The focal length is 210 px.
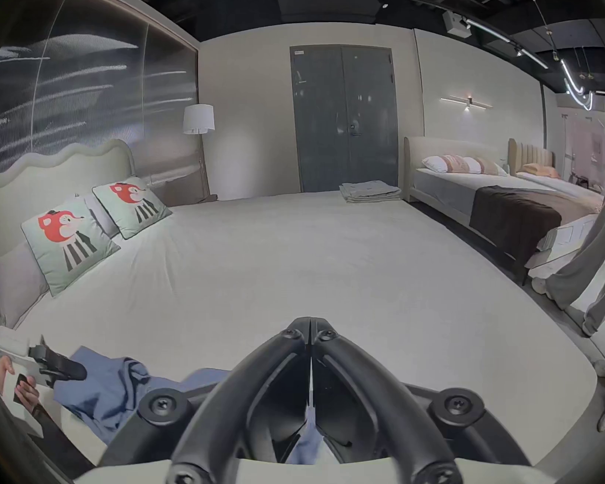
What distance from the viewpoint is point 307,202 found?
3.673 feet

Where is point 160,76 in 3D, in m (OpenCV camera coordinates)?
(-1.619, -1.767, 1.468)

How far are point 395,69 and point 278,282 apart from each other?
128.72 inches

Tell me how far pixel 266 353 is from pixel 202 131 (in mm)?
2573

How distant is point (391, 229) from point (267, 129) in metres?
2.50

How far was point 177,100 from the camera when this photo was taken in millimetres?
1890

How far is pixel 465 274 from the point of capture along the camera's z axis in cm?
41.7

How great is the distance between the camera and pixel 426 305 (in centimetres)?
35.8

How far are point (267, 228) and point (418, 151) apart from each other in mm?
2575

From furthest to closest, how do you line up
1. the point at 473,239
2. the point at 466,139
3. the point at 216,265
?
the point at 466,139 → the point at 473,239 → the point at 216,265

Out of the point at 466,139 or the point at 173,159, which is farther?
the point at 466,139

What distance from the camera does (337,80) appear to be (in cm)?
224.0

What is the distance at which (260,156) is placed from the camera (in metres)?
2.71

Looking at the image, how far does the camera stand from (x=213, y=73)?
7.184ft

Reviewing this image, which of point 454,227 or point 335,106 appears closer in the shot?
point 454,227

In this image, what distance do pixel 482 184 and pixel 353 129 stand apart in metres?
1.81

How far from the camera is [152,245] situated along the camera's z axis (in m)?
0.76

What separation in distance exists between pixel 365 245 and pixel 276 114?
258.5 cm

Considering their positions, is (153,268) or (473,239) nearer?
(153,268)

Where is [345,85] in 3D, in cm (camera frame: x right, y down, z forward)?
(54.8, -209.4, 226.4)

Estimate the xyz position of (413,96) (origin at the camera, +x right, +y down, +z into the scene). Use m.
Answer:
(1.567, -2.067, 2.239)

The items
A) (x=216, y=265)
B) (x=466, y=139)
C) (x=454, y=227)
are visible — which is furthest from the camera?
(x=466, y=139)

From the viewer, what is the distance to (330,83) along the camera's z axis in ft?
7.42
